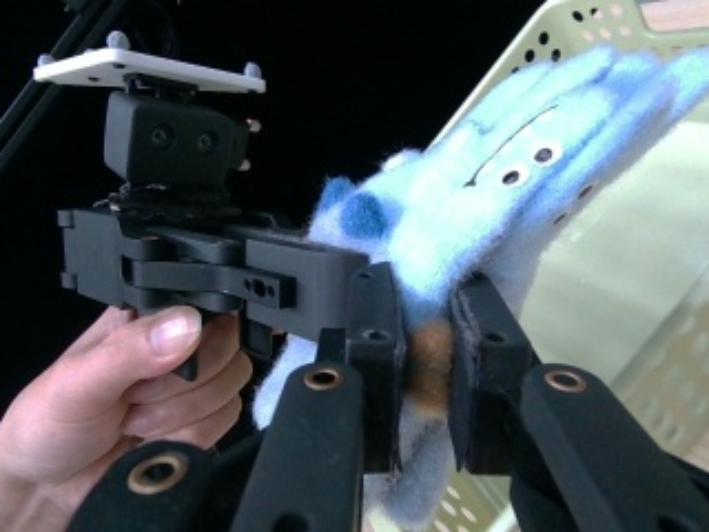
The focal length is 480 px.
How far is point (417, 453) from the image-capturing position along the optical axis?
9.3 centimetres

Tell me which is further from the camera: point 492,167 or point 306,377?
point 492,167

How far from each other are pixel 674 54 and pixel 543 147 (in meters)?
0.263

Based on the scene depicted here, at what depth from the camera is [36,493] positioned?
200 millimetres

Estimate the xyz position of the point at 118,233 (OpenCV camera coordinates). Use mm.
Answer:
(-75, -10, 156)

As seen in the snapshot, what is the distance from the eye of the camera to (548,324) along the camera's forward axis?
28.6 cm

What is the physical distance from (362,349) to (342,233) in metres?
0.073

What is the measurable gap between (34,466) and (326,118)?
2.516ft

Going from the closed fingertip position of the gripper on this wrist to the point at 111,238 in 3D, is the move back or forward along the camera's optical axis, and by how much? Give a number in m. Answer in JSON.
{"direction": "forward", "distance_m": 0.047}

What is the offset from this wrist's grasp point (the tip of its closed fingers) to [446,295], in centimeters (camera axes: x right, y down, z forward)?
(0.5, -0.1, -2.3)

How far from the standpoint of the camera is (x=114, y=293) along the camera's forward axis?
161 millimetres

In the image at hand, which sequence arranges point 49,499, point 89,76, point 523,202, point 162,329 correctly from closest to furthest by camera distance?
point 523,202 → point 162,329 → point 89,76 → point 49,499

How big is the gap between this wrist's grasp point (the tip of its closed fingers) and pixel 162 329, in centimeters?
8.8

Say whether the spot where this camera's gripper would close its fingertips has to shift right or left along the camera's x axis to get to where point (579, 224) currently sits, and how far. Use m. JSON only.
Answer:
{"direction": "right", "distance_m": 0.133}

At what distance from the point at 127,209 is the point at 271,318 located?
8.0 cm

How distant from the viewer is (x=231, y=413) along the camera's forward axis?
20.9cm

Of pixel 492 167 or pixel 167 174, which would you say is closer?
pixel 492 167

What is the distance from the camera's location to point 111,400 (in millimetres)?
174

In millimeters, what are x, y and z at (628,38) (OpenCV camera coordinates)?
(168, -140, 289)

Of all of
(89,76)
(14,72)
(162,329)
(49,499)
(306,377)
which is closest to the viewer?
(306,377)

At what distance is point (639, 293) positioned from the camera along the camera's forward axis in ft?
0.827

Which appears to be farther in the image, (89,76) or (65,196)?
(65,196)

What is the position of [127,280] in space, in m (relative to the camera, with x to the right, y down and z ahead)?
(-0.073, 0.005, 0.156)

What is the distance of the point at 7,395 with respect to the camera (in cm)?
90.4

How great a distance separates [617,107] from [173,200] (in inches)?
6.35

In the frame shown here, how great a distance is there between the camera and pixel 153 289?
0.493ft

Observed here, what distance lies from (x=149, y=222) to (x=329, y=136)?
2.434 ft
